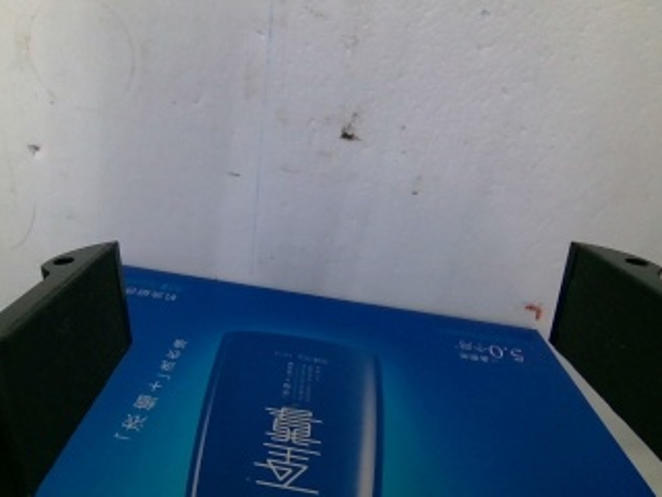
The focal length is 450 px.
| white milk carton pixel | Not in frame |
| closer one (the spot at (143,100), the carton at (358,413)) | The carton at (358,413) |
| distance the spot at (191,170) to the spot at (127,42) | 63 mm |
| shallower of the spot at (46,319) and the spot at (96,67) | The spot at (46,319) |
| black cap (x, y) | Black cap not found |
